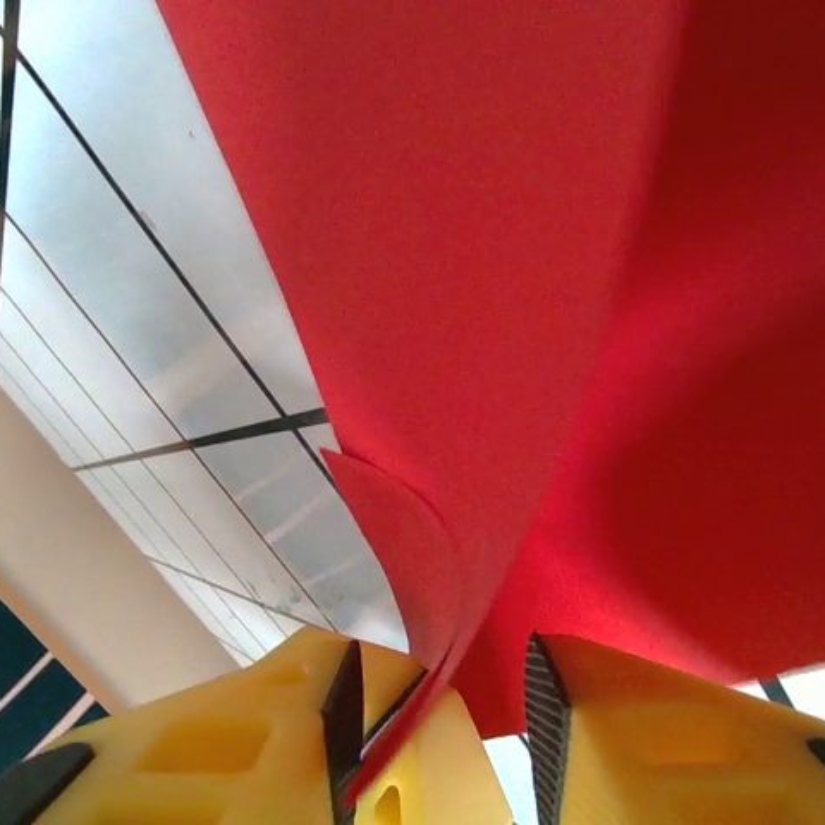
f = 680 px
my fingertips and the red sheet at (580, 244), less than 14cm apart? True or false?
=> true
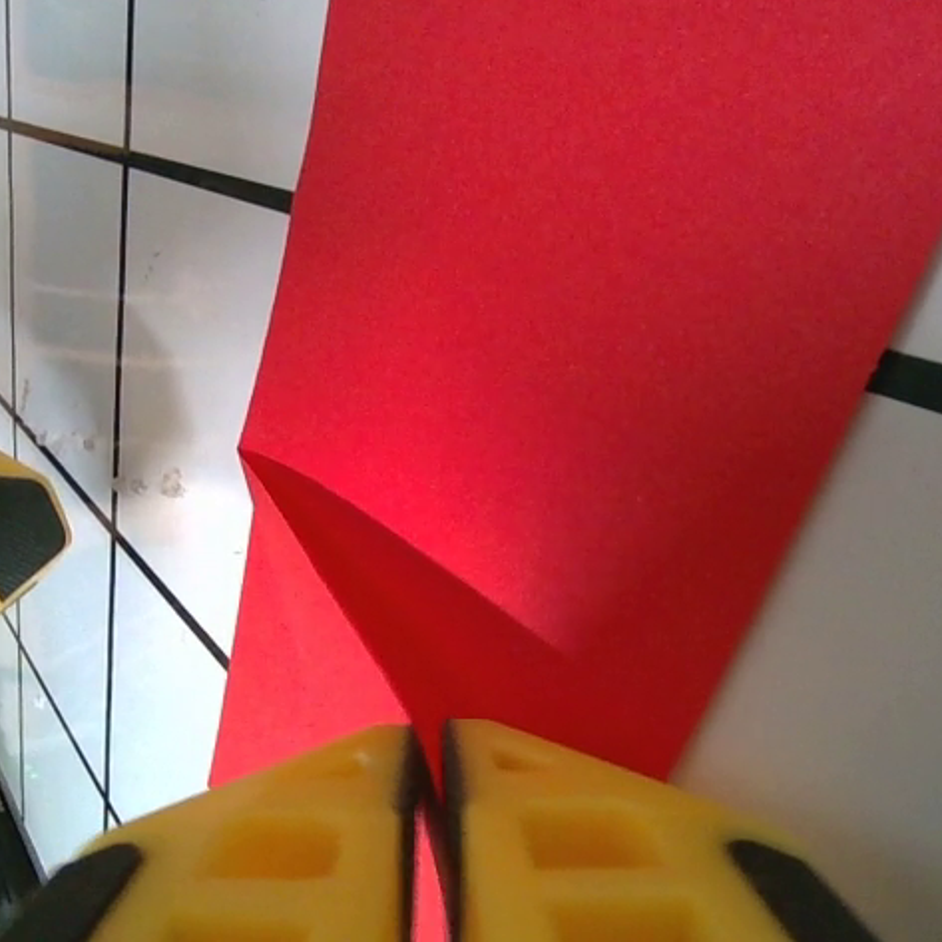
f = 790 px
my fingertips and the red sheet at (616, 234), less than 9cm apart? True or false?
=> true
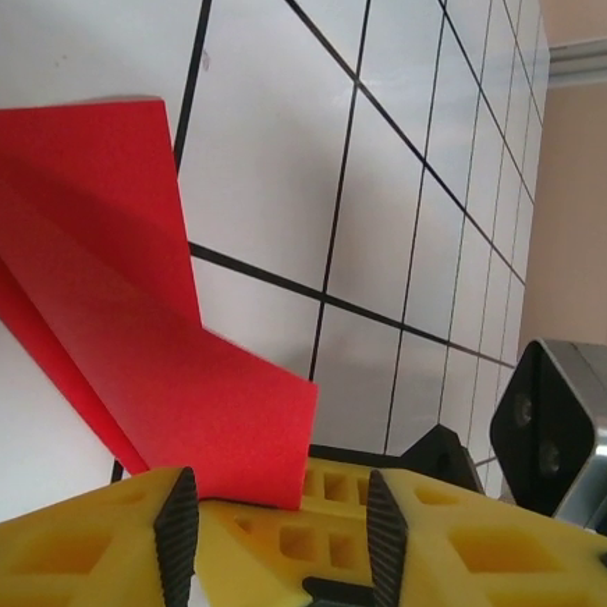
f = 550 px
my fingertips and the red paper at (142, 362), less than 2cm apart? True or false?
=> false
